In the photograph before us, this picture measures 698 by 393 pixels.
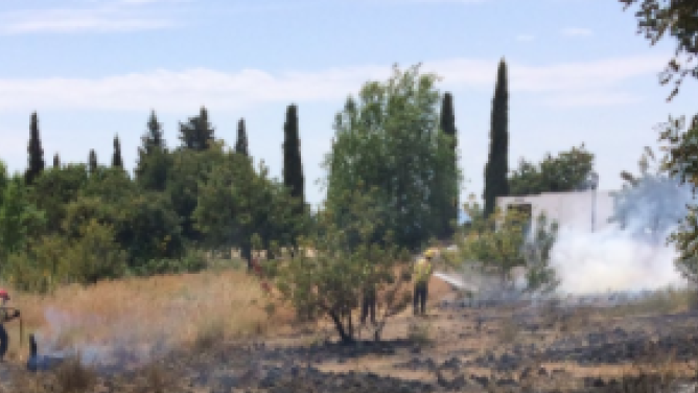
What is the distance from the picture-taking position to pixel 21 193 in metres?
38.6

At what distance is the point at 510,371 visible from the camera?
50.8 feet

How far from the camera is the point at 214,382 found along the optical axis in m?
15.1

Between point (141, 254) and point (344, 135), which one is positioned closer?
point (141, 254)

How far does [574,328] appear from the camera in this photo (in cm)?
2124

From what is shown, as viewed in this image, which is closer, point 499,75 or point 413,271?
point 413,271

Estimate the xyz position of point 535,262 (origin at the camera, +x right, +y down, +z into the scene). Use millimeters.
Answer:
(4928, 1760, 27087)

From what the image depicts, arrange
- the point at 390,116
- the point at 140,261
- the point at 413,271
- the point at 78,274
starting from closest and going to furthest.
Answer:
the point at 413,271 < the point at 78,274 < the point at 140,261 < the point at 390,116

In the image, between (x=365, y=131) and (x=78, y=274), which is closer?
(x=78, y=274)

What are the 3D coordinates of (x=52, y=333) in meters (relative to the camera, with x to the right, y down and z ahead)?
(-5.75, 2.67, 19.54)

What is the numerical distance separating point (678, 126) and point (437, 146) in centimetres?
4209

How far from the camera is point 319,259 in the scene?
20484 mm

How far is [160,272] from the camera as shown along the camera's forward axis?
3501 centimetres

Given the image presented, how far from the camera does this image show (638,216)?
3611 cm

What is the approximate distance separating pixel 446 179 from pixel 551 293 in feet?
70.1

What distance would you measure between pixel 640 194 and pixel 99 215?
19.3 m

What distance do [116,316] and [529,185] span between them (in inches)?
1810

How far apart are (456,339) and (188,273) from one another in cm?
1328

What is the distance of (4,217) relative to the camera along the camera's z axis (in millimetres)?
36807

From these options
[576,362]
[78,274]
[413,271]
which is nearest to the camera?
[576,362]

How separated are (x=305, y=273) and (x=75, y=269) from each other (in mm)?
10159

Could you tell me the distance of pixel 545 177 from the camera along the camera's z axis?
64.0 metres

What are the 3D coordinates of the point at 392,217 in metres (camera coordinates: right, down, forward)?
(1.92, 0.96, 45.41)
